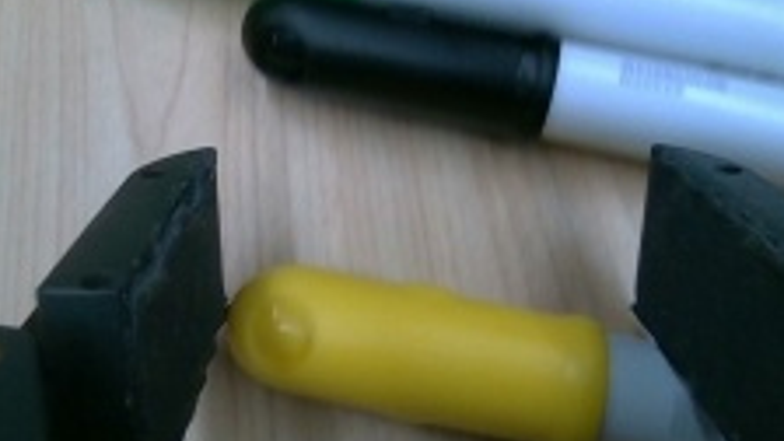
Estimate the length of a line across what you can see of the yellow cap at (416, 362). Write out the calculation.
Physical size ≈ 1.7 cm
Edges: (405, 417), (432, 287)
Apparent size = sqrt((432 - 405)^2 + (417 - 287)^2) = 133 px
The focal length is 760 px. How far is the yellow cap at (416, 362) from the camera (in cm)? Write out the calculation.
Distance = focal length * physical size / apparent size = 760 * 1.7 / 133 = 9.7 cm
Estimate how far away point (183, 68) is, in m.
0.13
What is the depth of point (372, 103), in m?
0.11
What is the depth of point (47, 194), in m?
0.12
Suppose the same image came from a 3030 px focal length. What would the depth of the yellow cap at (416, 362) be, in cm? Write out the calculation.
Distance = focal length * physical size / apparent size = 3030 * 1.7 / 133 = 38.7 cm
